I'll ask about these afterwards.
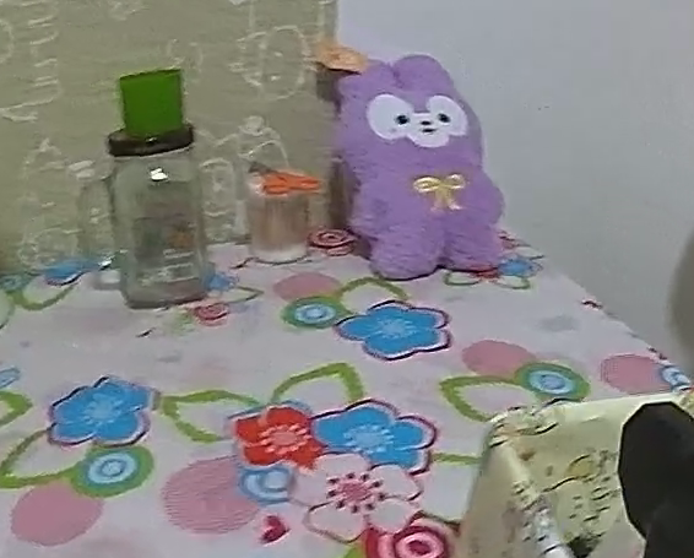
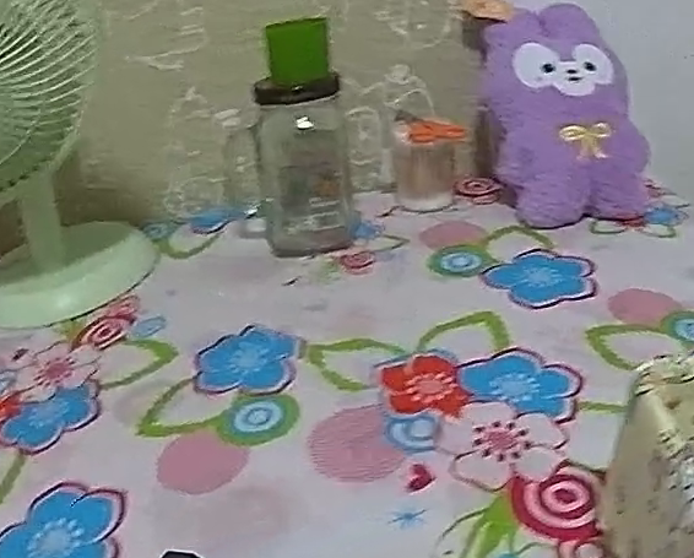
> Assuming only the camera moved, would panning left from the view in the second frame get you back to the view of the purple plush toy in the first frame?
No
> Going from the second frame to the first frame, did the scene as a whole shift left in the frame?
Yes
